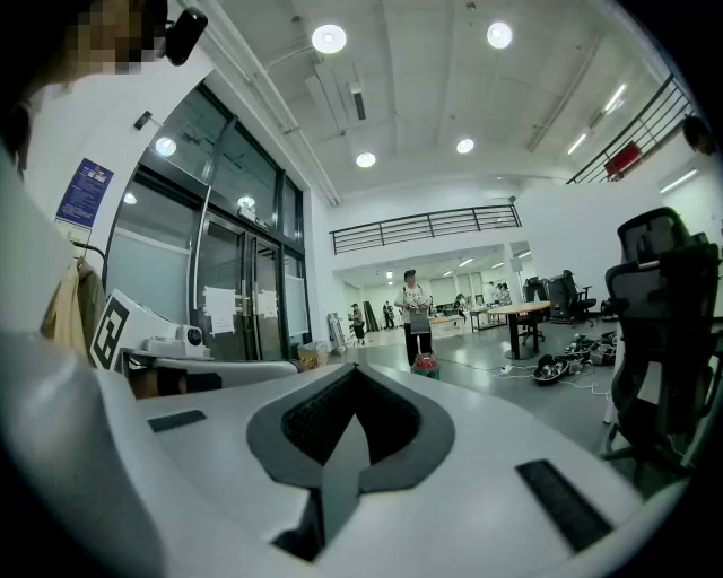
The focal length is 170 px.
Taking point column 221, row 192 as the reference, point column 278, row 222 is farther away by 1.33 m.
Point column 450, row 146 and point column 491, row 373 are 6.65 m apart.
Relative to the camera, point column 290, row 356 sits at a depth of 2.94 m.
